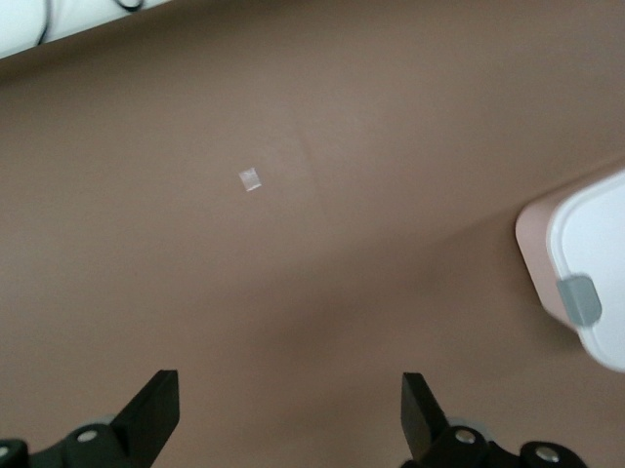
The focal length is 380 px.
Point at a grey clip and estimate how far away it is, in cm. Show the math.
Pixel: (589, 307)
Opposite edges: (572, 276), (590, 326)
Apparent span = √((590 - 572)² + (326 - 276)²) = 53 px
True span ≈ 6.9 cm
Distance = focal length · true span / apparent span = 380 · 6.9 / 53 = 49.5 cm
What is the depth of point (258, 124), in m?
0.558
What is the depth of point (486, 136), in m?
0.558
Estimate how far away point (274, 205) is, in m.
0.569
